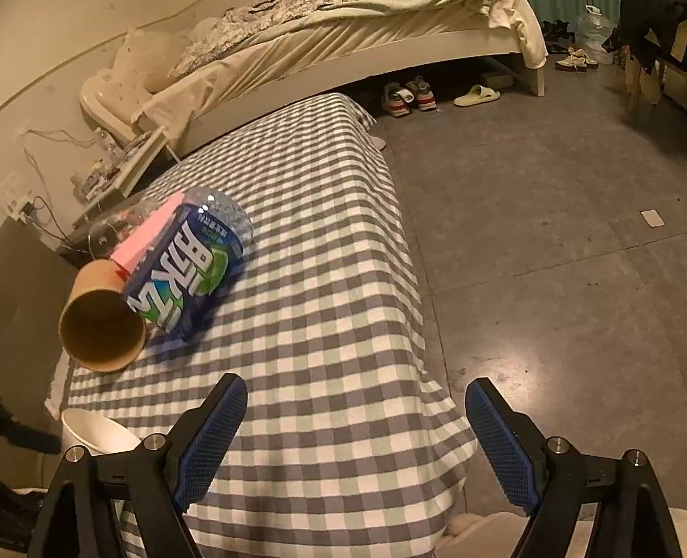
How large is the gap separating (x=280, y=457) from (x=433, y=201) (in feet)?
3.010

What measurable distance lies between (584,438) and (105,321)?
822 millimetres

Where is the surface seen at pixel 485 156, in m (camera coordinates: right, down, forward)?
(0.505, -0.447, 0.988)

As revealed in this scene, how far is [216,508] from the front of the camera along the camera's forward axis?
14.2cm

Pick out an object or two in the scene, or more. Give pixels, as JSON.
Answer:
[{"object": "bed", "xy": [357, 18]}]

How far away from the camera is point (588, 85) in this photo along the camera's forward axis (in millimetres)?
1123

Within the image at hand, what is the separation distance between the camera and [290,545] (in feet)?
0.393

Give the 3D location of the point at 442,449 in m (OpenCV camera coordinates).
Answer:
(0.055, 0.095, 0.151)

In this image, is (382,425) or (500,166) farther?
(500,166)

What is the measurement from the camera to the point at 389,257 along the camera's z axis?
226 mm

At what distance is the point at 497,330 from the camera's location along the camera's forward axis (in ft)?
2.112

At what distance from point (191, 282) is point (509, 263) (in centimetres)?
74.8

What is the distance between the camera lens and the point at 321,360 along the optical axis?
7.11 inches

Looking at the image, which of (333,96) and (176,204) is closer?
(176,204)

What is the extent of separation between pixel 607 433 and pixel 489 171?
868 millimetres

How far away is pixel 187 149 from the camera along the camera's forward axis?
4.452 ft

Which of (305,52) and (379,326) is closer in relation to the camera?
(379,326)

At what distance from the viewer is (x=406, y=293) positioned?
0.227m
